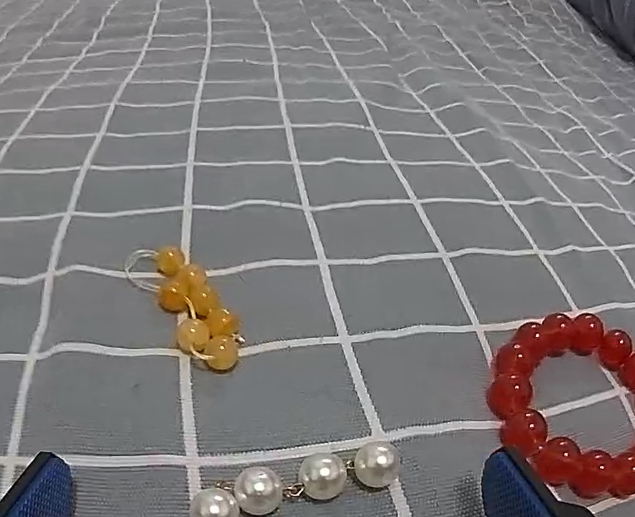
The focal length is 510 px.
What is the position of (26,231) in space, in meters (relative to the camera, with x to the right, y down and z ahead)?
(-0.115, -0.013, 0.180)

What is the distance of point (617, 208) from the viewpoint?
0.269m

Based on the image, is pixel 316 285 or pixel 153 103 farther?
pixel 153 103

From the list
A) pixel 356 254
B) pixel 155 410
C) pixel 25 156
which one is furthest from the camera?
pixel 25 156

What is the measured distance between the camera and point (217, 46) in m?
0.375

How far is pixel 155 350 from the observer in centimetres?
14.6

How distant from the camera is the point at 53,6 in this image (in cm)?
45.8

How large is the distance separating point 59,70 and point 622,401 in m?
0.387

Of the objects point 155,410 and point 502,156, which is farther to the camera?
point 502,156

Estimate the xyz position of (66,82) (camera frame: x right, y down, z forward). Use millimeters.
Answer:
(-165, -123, 301)

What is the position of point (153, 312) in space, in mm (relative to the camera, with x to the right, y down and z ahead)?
(-53, 17, 157)

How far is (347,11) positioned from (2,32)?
1.166 ft

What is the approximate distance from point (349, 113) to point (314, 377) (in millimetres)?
197

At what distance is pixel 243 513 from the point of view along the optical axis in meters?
0.109

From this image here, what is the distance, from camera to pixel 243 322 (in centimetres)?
15.9

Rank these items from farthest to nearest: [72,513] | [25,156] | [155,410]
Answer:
[25,156], [155,410], [72,513]

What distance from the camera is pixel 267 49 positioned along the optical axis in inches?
14.91

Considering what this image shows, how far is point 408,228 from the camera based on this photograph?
0.696 ft

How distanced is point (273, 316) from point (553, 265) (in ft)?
0.415

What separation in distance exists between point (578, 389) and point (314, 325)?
0.096 metres

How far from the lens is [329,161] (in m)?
0.248

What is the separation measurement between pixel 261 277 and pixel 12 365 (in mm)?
89
